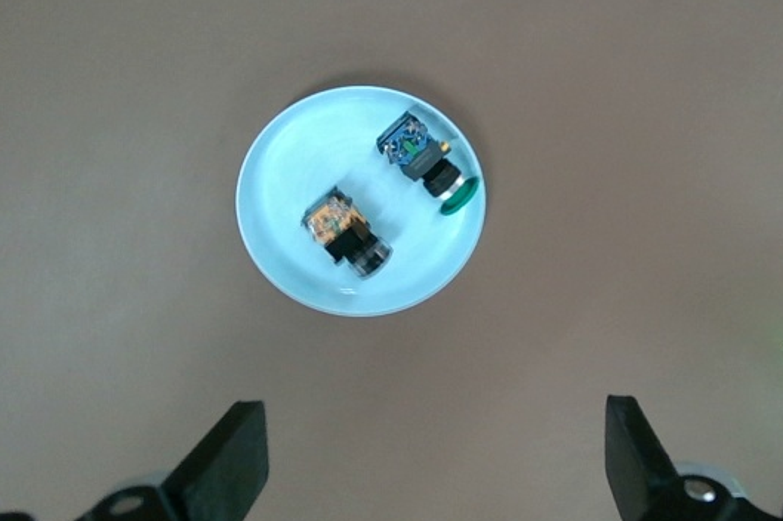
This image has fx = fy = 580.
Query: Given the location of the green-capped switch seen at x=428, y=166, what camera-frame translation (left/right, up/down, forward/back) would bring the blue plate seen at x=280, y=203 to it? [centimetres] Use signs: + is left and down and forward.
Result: (-11.5, -2.7, -2.0)
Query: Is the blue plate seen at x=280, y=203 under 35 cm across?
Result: Yes
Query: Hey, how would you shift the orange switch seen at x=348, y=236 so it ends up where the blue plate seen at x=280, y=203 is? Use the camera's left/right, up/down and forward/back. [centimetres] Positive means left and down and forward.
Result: (5.5, -2.4, 1.3)
